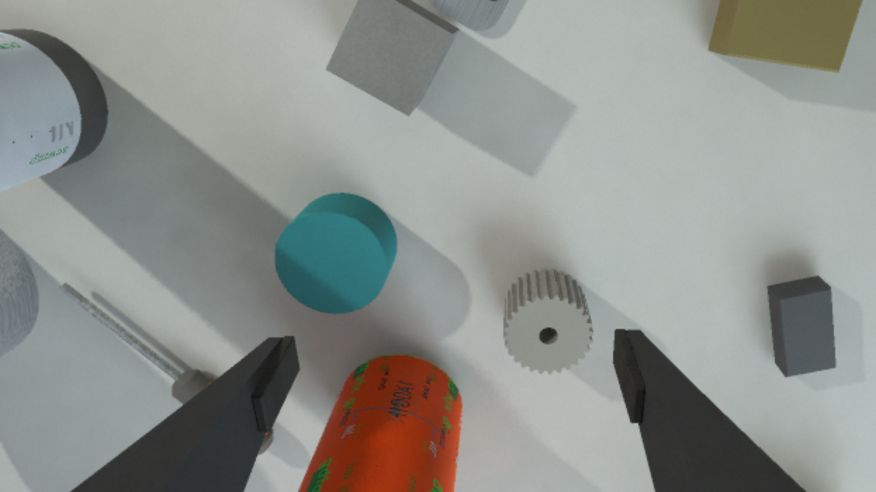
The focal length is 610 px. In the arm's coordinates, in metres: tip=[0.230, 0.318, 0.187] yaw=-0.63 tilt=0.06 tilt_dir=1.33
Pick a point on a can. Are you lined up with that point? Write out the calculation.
Can: pixel (376, 488)
Going straight down, the gripper lands at: (478, 196)
Gap right in the picture ≈ -0.030 m
Gap up in the picture ≈ -0.068 m
Picture right, in the arm's axes = (cos(yaw), sin(yaw)) = (cos(-0.63), sin(-0.63)) = (0.808, -0.589)
Picture up, in the arm's axes = (-sin(yaw), cos(yaw)) = (0.589, 0.808)
Move = gap right · picture right + gap up · picture up = -0.030 · (0.808, -0.589) + (-0.068) · (0.589, 0.808) = (-0.064, -0.037) m
Goal = tip + move = (0.230, 0.318) + (-0.064, -0.037) = (0.166, 0.281) m
Length of the move = √((-0.064)² + (-0.037)²) = 0.074 m
Lined up (within 0.02 m)? 0.074 ≥ 0.02, so no
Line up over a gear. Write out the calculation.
Gear: pixel (542, 309)
Going straight down, the gripper lands at: (478, 196)
Gap right in the picture ≈ 0.024 m
Gap up in the picture ≈ -0.036 m
Picture right, in the arm's axes = (cos(yaw), sin(yaw)) = (cos(-0.63), sin(-0.63)) = (0.808, -0.589)
Picture up, in the arm's axes = (-sin(yaw), cos(yaw)) = (0.589, 0.808)
Move = gap right · picture right + gap up · picture up = 0.024 · (0.808, -0.589) + (-0.036) · (0.589, 0.808) = (-0.002, -0.043) m
Goal = tip + move = (0.230, 0.318) + (-0.002, -0.043) = (0.228, 0.275) m
Length of the move = √((-0.002)² + (-0.043)²) = 0.043 m
Already lined up (within 0.02 m)? 0.043 ≥ 0.02, so no
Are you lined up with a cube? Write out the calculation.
Cube: pixel (391, 48)
Going straight down, the gripper lands at: (478, 196)
Gap right in the picture ≈ -0.024 m
Gap up in the picture ≈ 0.058 m
Picture right, in the arm's axes = (cos(yaw), sin(yaw)) = (cos(-0.63), sin(-0.63)) = (0.808, -0.589)
Picture up, in the arm's axes = (-sin(yaw), cos(yaw)) = (0.589, 0.808)
Move = gap right · picture right + gap up · picture up = -0.024 · (0.808, -0.589) + 0.058 · (0.589, 0.808) = (0.015, 0.061) m
Goal = tip + move = (0.230, 0.318) + (0.015, 0.061) = (0.245, 0.379) m
Length of the move = √(0.015² + 0.061²) = 0.063 m
Lined up (within 0.02 m)? 0.063 ≥ 0.02, so no
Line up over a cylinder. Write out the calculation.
Cylinder: pixel (336, 253)
Going straight down, the gripper lands at: (478, 196)
Gap right in the picture ≈ -0.050 m
Gap up in the picture ≈ -0.014 m
Picture right, in the arm's axes = (cos(yaw), sin(yaw)) = (cos(-0.63), sin(-0.63)) = (0.808, -0.589)
Picture up, in the arm's axes = (-sin(yaw), cos(yaw)) = (0.589, 0.808)
Move = gap right · picture right + gap up · picture up = -0.050 · (0.808, -0.589) + (-0.014) · (0.589, 0.808) = (-0.049, 0.018) m
Goal = tip + move = (0.230, 0.318) + (-0.049, 0.018) = (0.181, 0.336) m
Length of the move = √((-0.049)² + 0.018²) = 0.052 m
Already lined up (within 0.02 m)? 0.052 ≥ 0.02, so no
